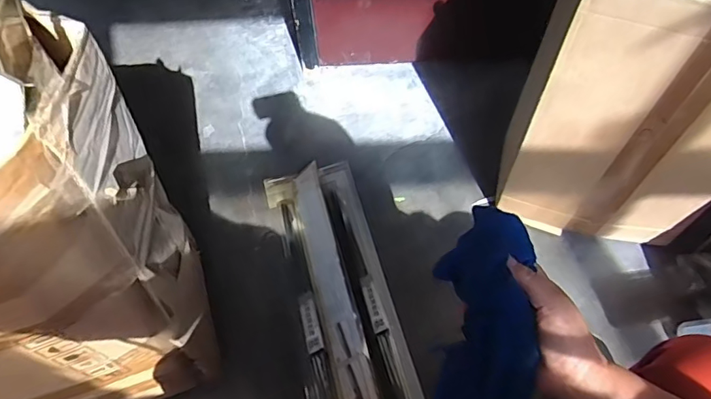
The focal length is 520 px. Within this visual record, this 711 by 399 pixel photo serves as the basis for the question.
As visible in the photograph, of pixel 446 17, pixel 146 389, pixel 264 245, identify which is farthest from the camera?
pixel 446 17

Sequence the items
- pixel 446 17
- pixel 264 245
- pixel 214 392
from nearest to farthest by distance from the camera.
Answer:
pixel 214 392
pixel 264 245
pixel 446 17

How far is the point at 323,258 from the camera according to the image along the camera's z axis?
0.908 metres

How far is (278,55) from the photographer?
1231 millimetres

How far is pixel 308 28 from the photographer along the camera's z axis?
107.5 centimetres

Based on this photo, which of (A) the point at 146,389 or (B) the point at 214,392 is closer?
(A) the point at 146,389

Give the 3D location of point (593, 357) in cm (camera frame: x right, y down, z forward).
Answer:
(18.1, 11.9, 38.7)

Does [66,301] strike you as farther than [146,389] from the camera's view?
No

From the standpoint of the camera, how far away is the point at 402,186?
1.030 meters

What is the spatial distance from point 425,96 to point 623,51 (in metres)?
0.620

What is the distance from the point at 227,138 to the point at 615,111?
75.7 cm

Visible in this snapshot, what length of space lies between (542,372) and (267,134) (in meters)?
0.827

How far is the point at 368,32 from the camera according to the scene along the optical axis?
115.9 cm

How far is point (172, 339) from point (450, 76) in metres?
0.808

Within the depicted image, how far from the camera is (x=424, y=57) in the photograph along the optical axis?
117.9 centimetres

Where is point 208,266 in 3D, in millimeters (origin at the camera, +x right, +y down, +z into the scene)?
(-259, 118, 960)

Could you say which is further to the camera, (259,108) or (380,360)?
(259,108)

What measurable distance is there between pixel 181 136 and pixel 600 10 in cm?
85.6

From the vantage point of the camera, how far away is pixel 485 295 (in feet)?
1.351

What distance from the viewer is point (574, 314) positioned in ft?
1.308

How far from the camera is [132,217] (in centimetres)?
55.4

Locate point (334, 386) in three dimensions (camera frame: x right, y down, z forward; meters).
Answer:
(-0.030, 0.283, 0.812)

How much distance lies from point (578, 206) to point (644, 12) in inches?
16.42
